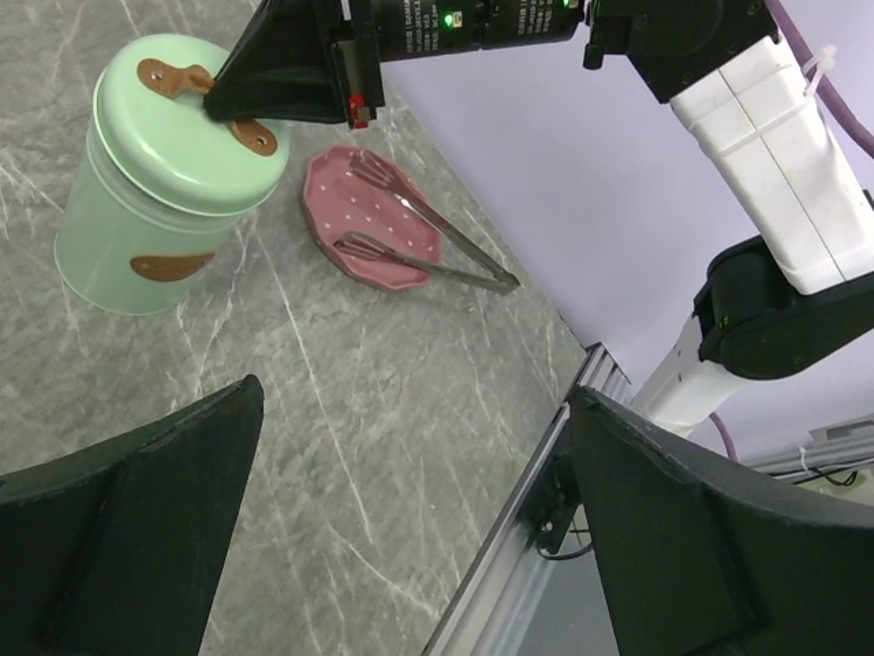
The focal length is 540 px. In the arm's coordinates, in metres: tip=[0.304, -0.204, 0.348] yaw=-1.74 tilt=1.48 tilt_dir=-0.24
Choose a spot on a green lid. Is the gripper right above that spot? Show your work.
Green lid: at (183, 157)
Spot straight below the gripper: (135, 555)
Gap right in the picture ≈ -0.070 m (measured in the arm's xy plane; from this camera angle, the point appears right of the landing spot)
Gap up in the picture ≈ 0.172 m
Picture right, in the arm's axes = (cos(yaw), sin(yaw)) = (cos(-1.74), sin(-1.74)) = (-0.168, -0.986)
Picture up, in the arm's axes = (-sin(yaw), cos(yaw)) = (0.986, -0.168)
Move = gap right × picture right + gap up × picture up = -0.070 × (-0.168, -0.986) + 0.172 × (0.986, -0.168) = (0.181, 0.040) m
Target = tip + move = (0.304, -0.204) + (0.181, 0.040) = (0.485, -0.164) m
Length of the move = √(0.181² + 0.040²) = 0.185 m
Lined up (within 0.02 m)? 0.185 ≥ 0.02, so no
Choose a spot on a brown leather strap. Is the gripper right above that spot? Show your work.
Brown leather strap: at (168, 81)
Spot straight below the gripper: (135, 555)
Gap right in the picture ≈ -0.091 m (measured in the arm's xy plane; from this camera angle, the point appears right of the landing spot)
Gap up in the picture ≈ 0.208 m
Picture right, in the arm's axes = (cos(yaw), sin(yaw)) = (cos(-1.74), sin(-1.74)) = (-0.168, -0.986)
Picture up, in the arm's axes = (-sin(yaw), cos(yaw)) = (0.986, -0.168)
Move = gap right × picture right + gap up × picture up = -0.091 × (-0.168, -0.986) + 0.208 × (0.986, -0.168) = (0.220, 0.055) m
Target = tip + move = (0.304, -0.204) + (0.220, 0.055) = (0.524, -0.149) m
Length of the move = √(0.220² + 0.055²) = 0.227 m
Lined up (within 0.02 m)? 0.227 ≥ 0.02, so no
